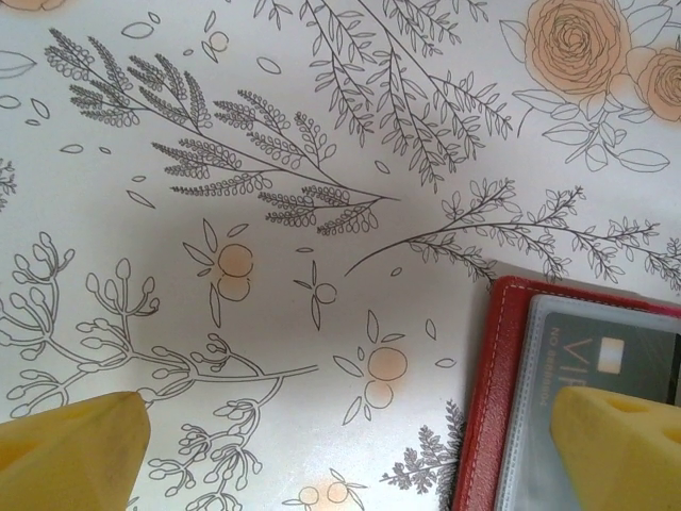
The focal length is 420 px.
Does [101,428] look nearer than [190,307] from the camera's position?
Yes

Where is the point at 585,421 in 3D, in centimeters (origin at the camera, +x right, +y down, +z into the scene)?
(4.9, 3.3, 8.3)

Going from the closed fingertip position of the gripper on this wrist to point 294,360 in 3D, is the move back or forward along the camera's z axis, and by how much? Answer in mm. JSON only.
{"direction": "forward", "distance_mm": 36}

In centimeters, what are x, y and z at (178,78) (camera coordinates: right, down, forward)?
(-5.0, -5.4, 12.5)

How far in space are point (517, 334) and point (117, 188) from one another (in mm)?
131

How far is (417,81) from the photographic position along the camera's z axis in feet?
0.446

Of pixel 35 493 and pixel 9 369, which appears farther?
pixel 9 369

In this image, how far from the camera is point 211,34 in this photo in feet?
0.415

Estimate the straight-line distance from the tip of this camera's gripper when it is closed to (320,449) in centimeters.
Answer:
4.6

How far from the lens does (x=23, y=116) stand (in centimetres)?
11.9

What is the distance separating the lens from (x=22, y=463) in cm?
6.2

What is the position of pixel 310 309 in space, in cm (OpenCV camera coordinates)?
(-1.1, 1.7, 13.0)

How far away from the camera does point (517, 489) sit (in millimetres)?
135

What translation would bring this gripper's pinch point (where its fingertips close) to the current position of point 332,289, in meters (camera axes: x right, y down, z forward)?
(-0.005, -0.024, 0.038)

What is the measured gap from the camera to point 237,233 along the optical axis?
12.7 centimetres

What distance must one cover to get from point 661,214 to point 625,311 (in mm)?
41

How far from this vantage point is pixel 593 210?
145 millimetres

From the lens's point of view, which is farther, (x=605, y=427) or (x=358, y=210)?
(x=358, y=210)

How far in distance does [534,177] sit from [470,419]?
84 mm

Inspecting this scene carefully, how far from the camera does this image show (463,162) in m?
0.138

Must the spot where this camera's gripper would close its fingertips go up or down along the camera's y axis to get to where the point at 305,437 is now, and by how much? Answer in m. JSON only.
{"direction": "down", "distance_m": 0.022}

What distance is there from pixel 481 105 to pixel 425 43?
0.028 meters

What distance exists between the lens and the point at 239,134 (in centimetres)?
12.8

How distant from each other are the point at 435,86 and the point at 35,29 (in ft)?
0.399

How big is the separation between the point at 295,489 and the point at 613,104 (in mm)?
170
